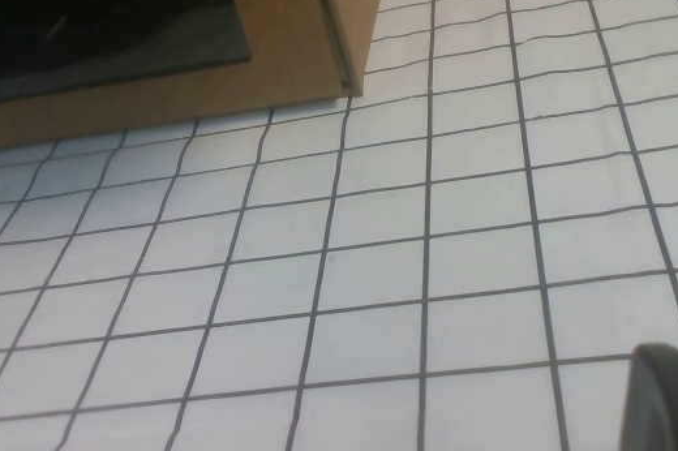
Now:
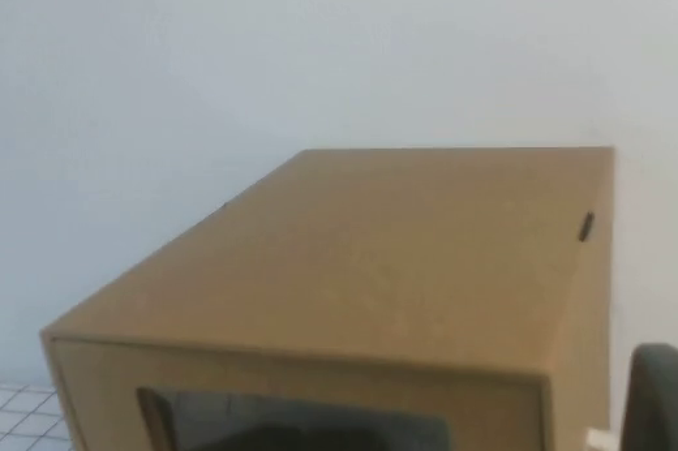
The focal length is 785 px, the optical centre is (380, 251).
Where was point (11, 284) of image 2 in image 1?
out of view
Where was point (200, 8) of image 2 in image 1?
out of view
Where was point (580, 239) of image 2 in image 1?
out of view
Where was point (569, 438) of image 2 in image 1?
out of view
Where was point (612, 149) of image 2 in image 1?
out of view
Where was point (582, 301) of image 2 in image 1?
out of view
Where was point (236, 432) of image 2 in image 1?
out of view
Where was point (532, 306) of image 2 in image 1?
out of view
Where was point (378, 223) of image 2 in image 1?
out of view
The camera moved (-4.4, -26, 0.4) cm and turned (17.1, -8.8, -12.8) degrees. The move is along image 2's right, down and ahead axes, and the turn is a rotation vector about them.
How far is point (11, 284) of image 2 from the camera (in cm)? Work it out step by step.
In image 1: out of view, so can't triangulate
Estimated depth: about 91.4 cm
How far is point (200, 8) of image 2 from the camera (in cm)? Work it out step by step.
In image 1: out of view, so can't triangulate
Estimated depth: about 70.8 cm
